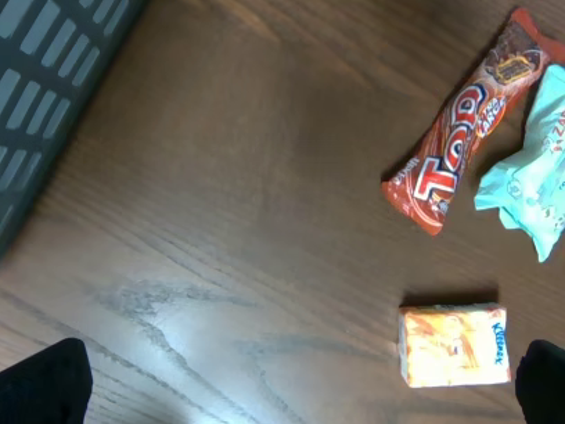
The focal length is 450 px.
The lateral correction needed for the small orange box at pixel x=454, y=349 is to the right.
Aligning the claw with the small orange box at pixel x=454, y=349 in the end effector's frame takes 10.5 centimeters right and 15.1 centimeters down.
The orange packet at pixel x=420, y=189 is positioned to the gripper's right.
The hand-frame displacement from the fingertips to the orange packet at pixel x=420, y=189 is 8.2 centimeters right, 5.5 centimeters down and 21.6 centimeters forward.
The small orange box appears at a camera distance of 30.7 centimeters.
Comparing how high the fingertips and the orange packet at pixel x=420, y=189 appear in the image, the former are lower.
